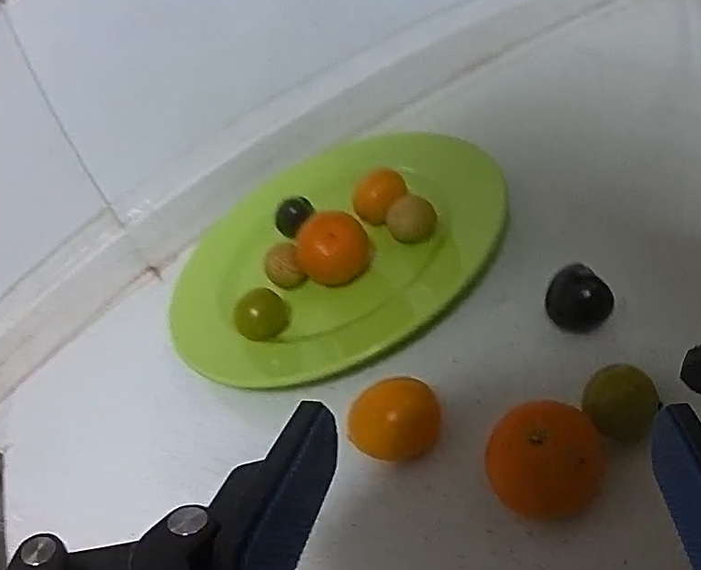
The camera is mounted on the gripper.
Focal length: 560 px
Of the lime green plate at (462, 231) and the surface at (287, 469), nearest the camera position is the surface at (287, 469).
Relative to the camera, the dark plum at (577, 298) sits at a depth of 213 mm.
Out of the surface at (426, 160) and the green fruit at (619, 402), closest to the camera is the green fruit at (619, 402).
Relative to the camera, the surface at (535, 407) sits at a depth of 176 mm.
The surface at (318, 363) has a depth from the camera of 256 mm.
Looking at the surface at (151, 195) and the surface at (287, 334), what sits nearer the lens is the surface at (287, 334).
